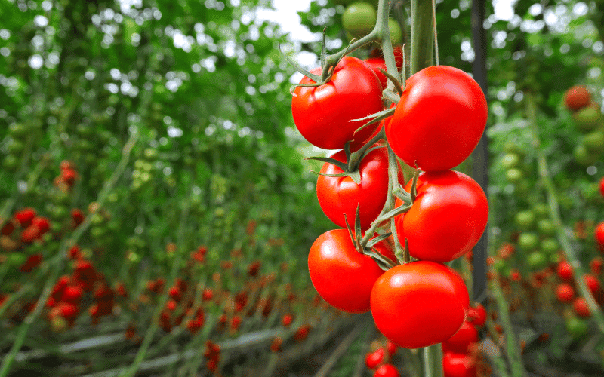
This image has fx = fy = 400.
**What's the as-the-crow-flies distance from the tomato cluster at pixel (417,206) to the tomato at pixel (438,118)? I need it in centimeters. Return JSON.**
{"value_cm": 5.8}

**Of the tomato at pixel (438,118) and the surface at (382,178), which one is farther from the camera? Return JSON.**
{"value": "surface at (382,178)"}

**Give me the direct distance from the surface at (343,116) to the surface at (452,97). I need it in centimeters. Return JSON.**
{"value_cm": 7.6}

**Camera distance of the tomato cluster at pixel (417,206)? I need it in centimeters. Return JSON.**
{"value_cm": 26.6}

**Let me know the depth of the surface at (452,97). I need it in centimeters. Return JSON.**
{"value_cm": 25.7}

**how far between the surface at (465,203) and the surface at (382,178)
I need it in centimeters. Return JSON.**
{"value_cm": 6.1}

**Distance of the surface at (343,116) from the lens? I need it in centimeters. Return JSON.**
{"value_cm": 29.3}

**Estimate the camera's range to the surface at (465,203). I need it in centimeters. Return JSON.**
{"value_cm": 26.6}

